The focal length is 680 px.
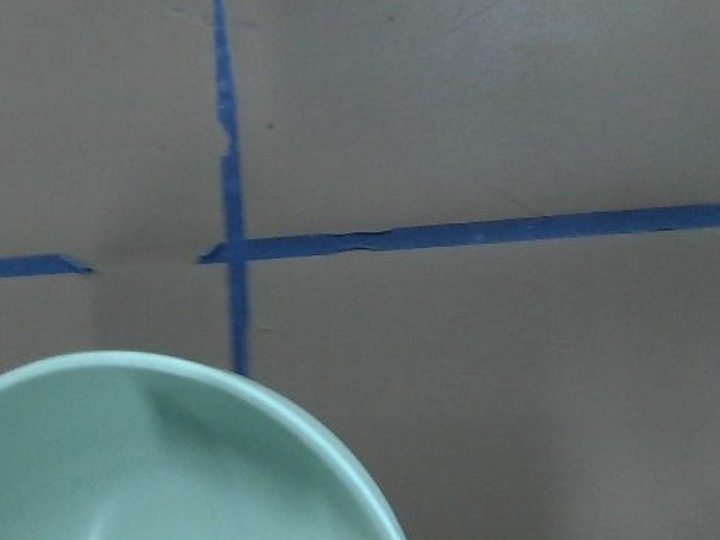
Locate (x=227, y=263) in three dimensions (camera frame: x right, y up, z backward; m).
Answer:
(-0.063, 0.003, -0.319)

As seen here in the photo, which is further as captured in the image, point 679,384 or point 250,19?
point 250,19

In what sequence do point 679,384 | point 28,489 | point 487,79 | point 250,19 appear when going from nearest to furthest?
point 28,489, point 679,384, point 487,79, point 250,19

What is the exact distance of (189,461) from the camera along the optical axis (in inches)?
7.50

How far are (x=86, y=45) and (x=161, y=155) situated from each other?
0.227 feet

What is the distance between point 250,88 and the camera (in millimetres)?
322

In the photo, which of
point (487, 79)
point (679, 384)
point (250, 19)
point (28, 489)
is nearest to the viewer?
point (28, 489)

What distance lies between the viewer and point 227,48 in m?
0.33

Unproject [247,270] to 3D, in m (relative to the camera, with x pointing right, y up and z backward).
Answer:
(-0.053, 0.000, -0.318)

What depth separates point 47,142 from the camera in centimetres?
33.9

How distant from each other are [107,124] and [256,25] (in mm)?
88

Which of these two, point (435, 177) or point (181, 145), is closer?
point (435, 177)

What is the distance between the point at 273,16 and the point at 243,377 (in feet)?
0.56

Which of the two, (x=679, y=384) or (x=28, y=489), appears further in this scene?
(x=679, y=384)

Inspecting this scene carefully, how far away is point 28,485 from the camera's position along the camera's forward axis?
18.7cm

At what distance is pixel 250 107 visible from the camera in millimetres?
321

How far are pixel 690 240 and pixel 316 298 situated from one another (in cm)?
16.4

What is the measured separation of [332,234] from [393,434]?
0.312 feet

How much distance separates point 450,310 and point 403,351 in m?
0.03

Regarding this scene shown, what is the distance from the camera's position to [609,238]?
11.41 inches

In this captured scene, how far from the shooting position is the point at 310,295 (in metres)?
0.31

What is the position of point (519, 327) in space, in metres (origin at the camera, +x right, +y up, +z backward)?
(0.070, -0.025, -0.294)

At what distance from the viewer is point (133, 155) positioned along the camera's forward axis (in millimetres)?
330
